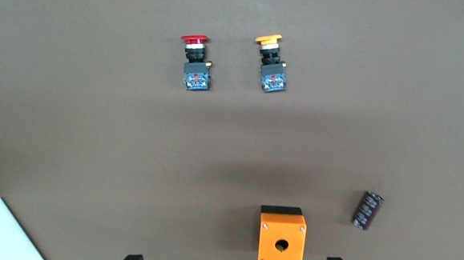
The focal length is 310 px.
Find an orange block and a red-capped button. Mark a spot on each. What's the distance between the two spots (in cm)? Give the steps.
Orange block: pixel (282, 223), depth ≈ 48.6 cm
Red-capped button: pixel (193, 39), depth ≈ 44.0 cm
Gap across the image ≈ 30.2 cm
Depth gap = 48.6 - 44.0 = 4.6 cm
Total distance = sqrt(gap across the image^2 + depth gap^2) = sqrt(30.2^2 + 4.6^2) = 30.5 cm
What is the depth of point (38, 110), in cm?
49.7
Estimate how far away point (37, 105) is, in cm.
49.5
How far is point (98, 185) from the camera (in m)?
0.53
